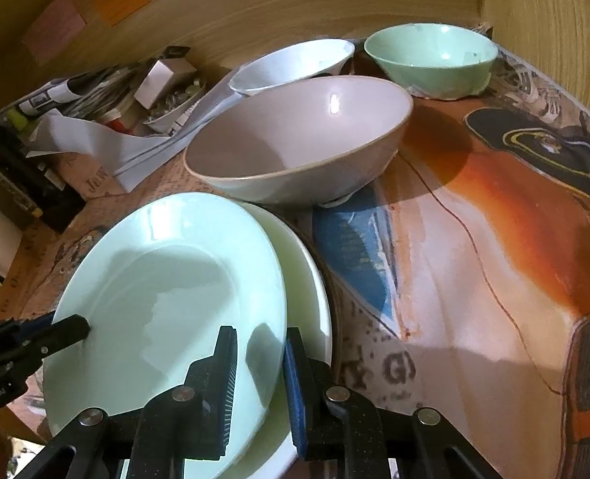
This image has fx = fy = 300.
Find the depth of the white plate at pixel [306, 282]. -> about 13.4 cm
Is the point at [115, 230] nearer the camera than the point at [406, 343], or is it the reverse? -> the point at [406, 343]
The point at [115, 230] to the point at [30, 164], how far? -> about 27.8 cm
what's the gap in depth from the point at [324, 384] to the point at [82, 316] -> about 8.4 cm
the depth at the point at [94, 289]? -> about 17.9 cm
